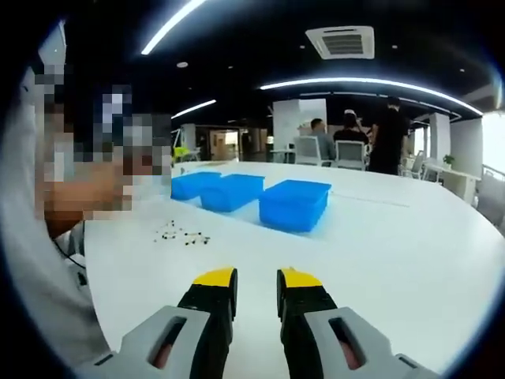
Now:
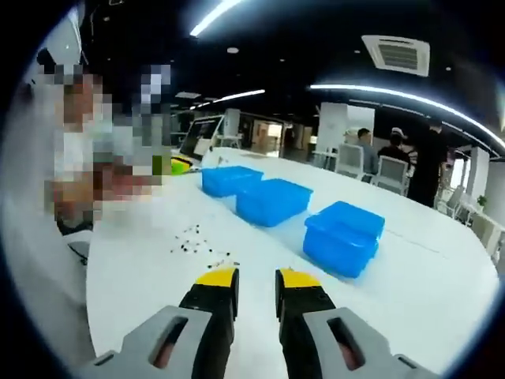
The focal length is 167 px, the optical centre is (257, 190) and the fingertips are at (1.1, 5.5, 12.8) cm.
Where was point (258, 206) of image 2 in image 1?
[220, 197]
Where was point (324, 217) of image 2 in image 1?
[274, 192]
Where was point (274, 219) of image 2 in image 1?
[235, 204]
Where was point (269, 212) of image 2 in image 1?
[230, 200]
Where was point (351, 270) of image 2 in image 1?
[304, 226]
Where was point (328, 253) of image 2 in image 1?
[281, 216]
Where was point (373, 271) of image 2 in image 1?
[326, 225]
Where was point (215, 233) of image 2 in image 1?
[188, 223]
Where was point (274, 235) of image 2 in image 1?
[236, 216]
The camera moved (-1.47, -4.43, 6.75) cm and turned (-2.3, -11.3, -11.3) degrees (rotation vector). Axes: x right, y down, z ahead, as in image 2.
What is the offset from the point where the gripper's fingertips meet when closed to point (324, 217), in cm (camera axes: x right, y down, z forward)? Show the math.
Same point in image 1: (274, 192)
Lens distortion: small
Corrected for the turn = (274, 192) rotated by (2.3, 11.3, 11.3) degrees = (308, 192)
Shift in y = 192 - 217 = -25 px
Pixels from centre = 192 - 190 = 2 px
Depth = (focal length · move down - pixels from centre · move ahead) / shift = (167 · (-4.43) - 2 · 6.75) / (-25) = (-739.81 - 13.5) / (-25) = -753.31 / (-25) = 30.1 cm
Right of the camera ≈ 13.1 cm
Down from the camera ≈ 5.2 cm
Offset = (right, down, depth) - fingertips = (13.1, 5.2, 30.1) - (1.1, 5.5, 12.8) = (12.0, -0.3, 17.3) cm
Would the fingertips close on that exact spot? no
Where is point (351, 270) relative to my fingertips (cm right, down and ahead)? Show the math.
Same point in image 1: (304, 226)
Lens distortion: too large to triangulate
Depth ≈ 19.4 cm
Right of the camera ≈ 13.7 cm
Down from the camera ≈ 11.6 cm
Offset = (right, down, depth) - fingertips = (13.7, 11.6, 19.4) - (1.1, 5.5, 12.8) = (12.6, 6.1, 6.6) cm
Would the fingertips close on that exact spot? no
